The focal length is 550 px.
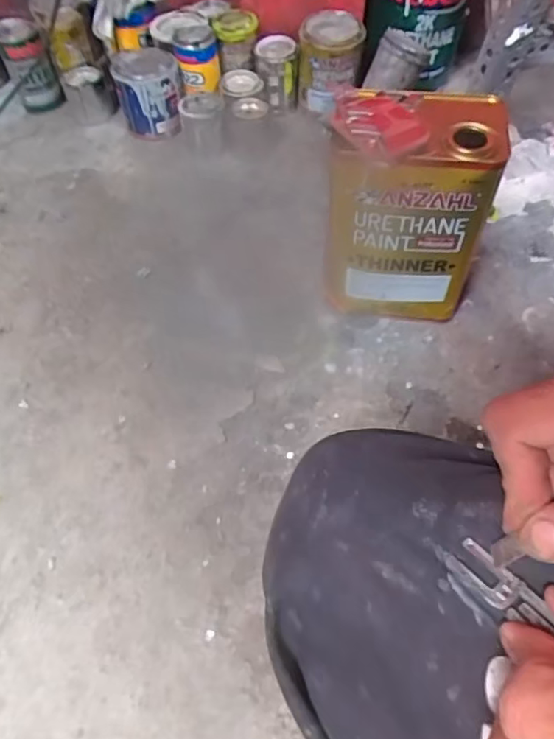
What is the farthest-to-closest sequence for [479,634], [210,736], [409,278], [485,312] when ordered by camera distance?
[485,312]
[409,278]
[210,736]
[479,634]

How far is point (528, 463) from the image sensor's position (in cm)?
21.8

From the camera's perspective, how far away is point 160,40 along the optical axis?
3.008ft

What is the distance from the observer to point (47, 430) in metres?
0.64

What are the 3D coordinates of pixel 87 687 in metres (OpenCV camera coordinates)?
(-0.166, 0.276, 0.497)

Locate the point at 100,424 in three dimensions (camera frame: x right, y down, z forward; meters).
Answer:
(-0.203, 0.062, 0.636)

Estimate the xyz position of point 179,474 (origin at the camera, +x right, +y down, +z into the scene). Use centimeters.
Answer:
(-10.6, 11.2, 60.2)

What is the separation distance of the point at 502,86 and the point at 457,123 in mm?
215

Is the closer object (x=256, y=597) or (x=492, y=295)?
(x=256, y=597)

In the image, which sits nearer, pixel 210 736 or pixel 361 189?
pixel 210 736

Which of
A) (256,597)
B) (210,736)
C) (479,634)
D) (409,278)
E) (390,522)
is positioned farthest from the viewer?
(409,278)

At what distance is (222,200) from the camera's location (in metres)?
0.87

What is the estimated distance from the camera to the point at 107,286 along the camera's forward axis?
0.75 meters

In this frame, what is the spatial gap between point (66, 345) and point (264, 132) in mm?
468

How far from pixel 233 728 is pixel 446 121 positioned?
1.905 feet

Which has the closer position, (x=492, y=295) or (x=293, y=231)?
(x=492, y=295)

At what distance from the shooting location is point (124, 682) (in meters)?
0.50

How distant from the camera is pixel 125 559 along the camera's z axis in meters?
0.55

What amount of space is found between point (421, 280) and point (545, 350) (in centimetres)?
18.4

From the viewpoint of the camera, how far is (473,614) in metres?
0.22

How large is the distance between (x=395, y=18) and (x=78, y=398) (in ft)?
2.65

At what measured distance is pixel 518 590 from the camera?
0.22 metres

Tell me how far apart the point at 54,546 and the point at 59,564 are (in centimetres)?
2.0
